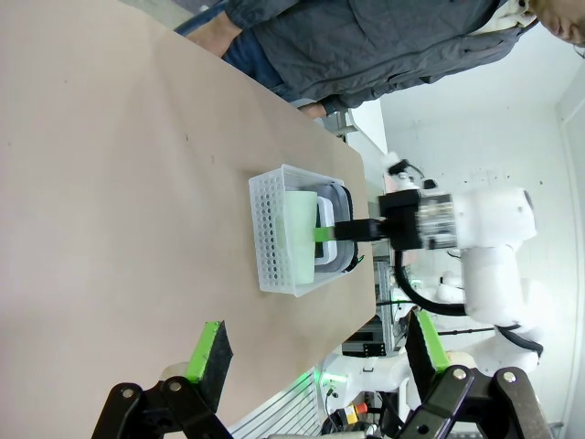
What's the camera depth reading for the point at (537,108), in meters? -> 2.544 meters
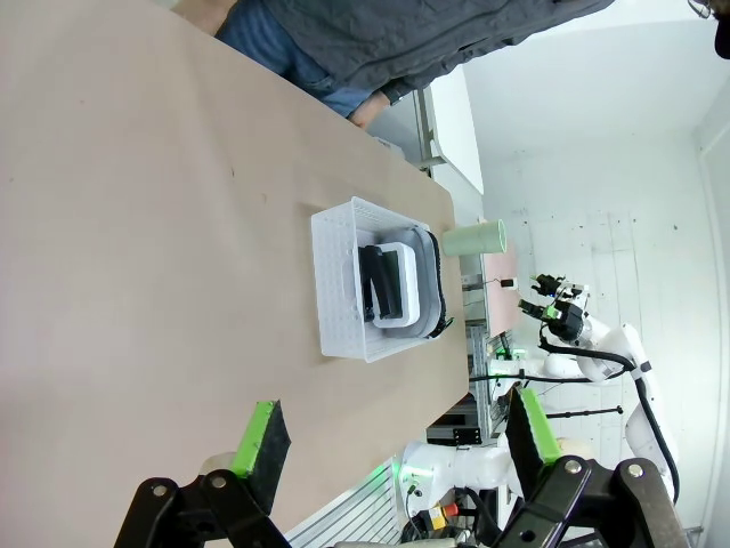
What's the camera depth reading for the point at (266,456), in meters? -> 0.129 meters
